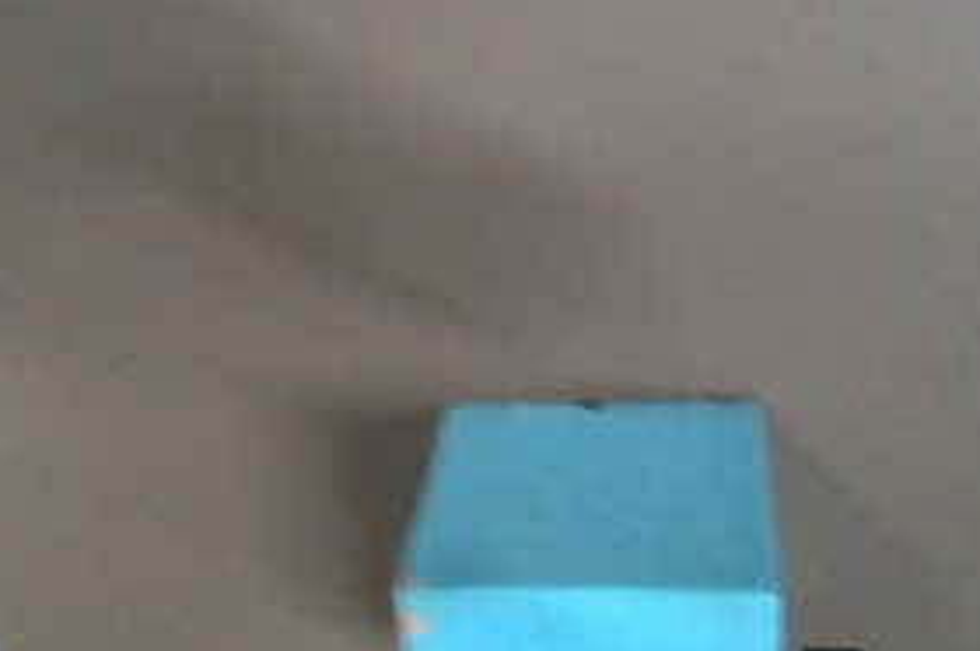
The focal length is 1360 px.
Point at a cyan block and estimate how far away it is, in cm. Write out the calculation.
Position in the image: (596, 638)
Endpoints: (401, 640), (786, 633)
Size in pixels = √((786 - 401)² + (640 - 633)²) = 385 px
Physical size ≈ 5.9 cm
Depth = focal length × physical size / size in pixels = 1360 × 5.9 / 385 = 20.8 cm
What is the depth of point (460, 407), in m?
0.265
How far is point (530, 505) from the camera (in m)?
0.229
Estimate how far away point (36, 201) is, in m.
0.264
